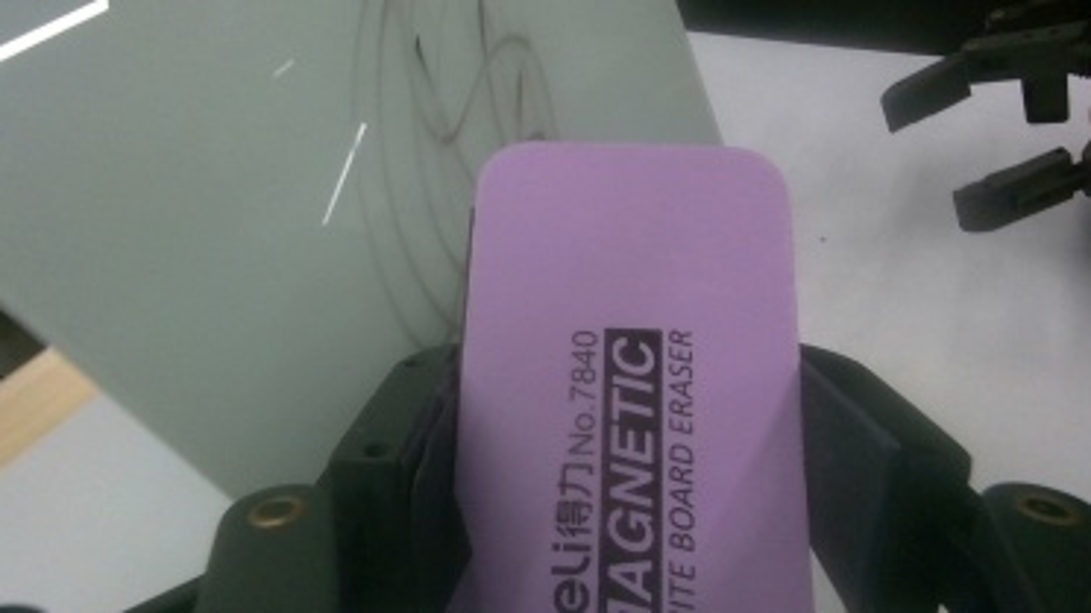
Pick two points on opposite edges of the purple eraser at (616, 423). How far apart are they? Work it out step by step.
Real span ≈ 4.3 cm
Endpoints: (461, 423), (799, 423)
Span in pixels = 799 − 461 = 338 px
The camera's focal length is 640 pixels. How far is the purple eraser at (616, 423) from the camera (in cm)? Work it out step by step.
Depth = focal length × real span ÷ span in pixels = 640 × 4.3 ÷ 338 = 8.1 cm
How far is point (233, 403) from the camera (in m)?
0.116
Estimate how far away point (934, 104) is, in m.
0.321
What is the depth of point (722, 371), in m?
0.082
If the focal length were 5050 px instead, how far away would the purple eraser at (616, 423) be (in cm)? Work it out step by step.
Depth = focal length × real span ÷ span in pixels = 5050 × 4.3 ÷ 338 = 64.2 cm
